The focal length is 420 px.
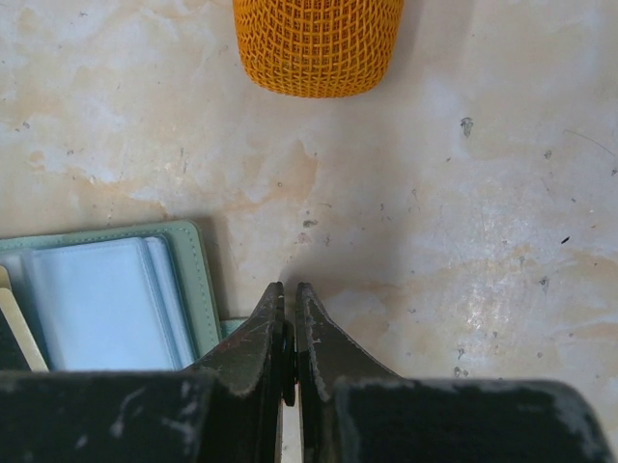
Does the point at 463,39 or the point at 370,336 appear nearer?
the point at 463,39

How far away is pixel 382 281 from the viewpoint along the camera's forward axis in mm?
145

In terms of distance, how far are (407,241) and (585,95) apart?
6.8 centimetres

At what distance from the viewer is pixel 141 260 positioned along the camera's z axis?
0.151 meters

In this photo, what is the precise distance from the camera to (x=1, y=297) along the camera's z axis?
6.45 inches

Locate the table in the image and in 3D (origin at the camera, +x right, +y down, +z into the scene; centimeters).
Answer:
[523, 242], at (6.8, 0.4, 13.3)

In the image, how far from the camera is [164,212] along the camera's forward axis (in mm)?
158

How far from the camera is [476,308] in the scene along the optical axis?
0.459 feet

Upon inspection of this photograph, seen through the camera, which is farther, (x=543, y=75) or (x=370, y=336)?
(x=370, y=336)

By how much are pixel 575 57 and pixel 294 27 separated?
0.277ft

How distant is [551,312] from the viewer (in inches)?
5.31

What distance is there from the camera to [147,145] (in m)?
0.155

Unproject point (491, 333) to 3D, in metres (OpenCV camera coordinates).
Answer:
(0.061, 0.034, 0.140)

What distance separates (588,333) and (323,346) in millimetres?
98

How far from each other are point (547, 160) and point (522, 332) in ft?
0.184

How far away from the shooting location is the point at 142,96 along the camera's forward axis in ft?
0.499

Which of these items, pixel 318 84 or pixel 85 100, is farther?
pixel 85 100

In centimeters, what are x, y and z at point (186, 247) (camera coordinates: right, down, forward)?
(-4.5, 0.6, 15.3)

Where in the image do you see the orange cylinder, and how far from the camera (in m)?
[318, 44], 0.098 m
